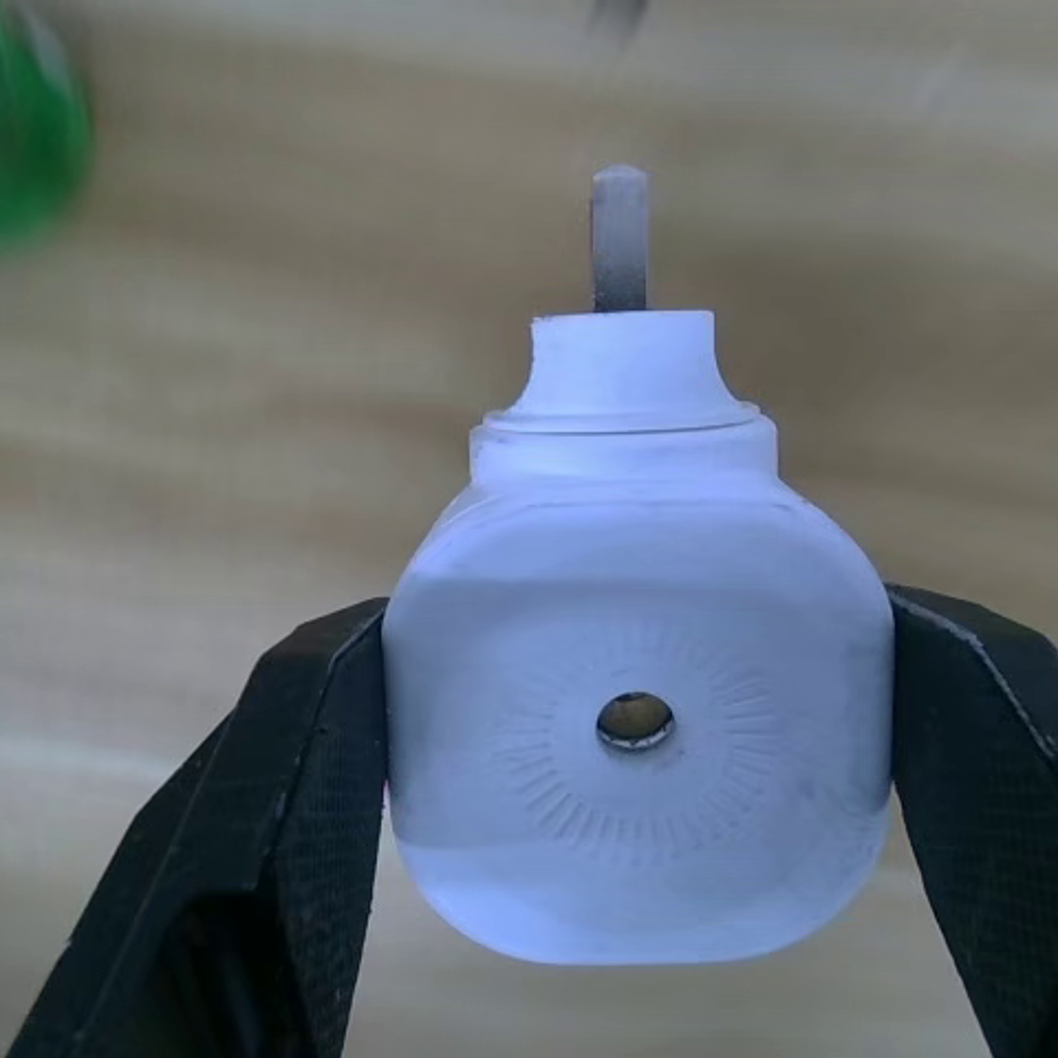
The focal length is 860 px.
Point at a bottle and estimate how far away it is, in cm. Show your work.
Position in the image: (638, 640)
Edge pixels: (632, 311), (643, 961)
Apparent size = √((643 − 632)² + (961 − 311)²) = 650 px
Actual size ≈ 7.0 cm
Depth = focal length × actual size ÷ apparent size = 860 × 7.0 ÷ 650 = 9.3 cm
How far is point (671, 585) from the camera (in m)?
0.09
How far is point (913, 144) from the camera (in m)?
0.12
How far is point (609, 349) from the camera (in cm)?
9.0
